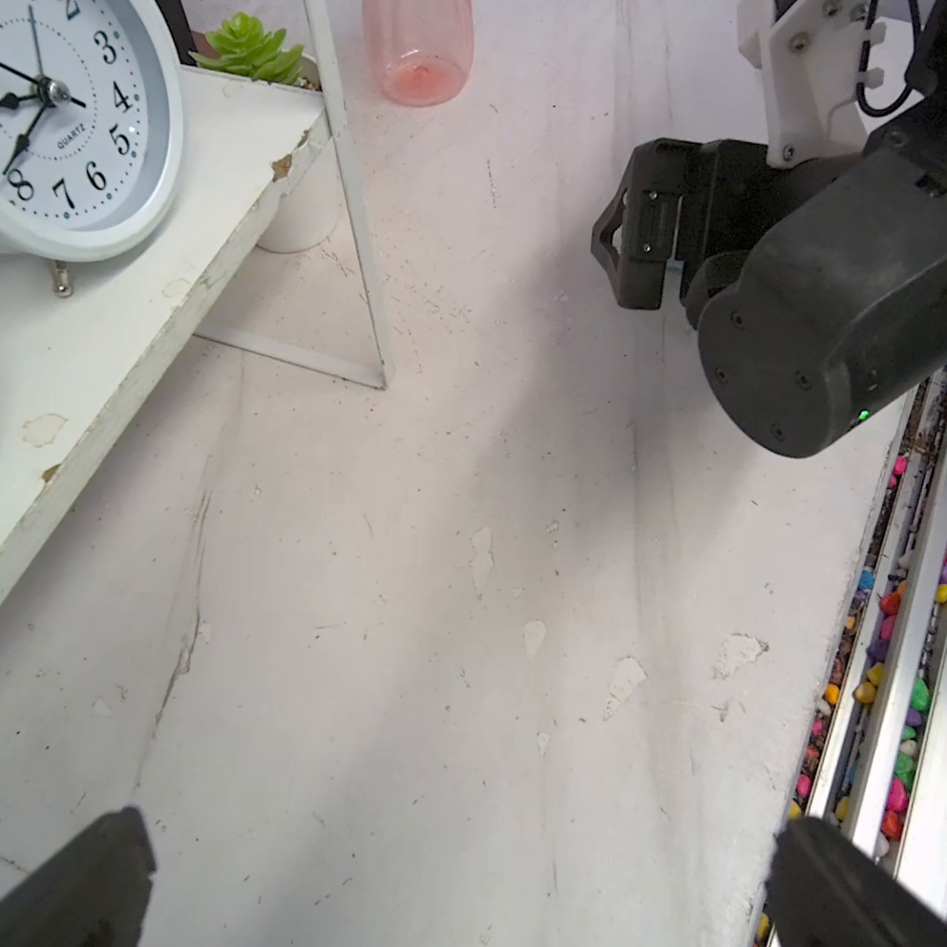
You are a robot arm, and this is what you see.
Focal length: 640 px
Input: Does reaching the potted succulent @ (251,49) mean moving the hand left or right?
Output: Left
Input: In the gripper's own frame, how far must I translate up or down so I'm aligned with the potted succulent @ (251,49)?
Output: 13.4 centimeters up
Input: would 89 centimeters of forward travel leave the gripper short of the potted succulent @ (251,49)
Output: No
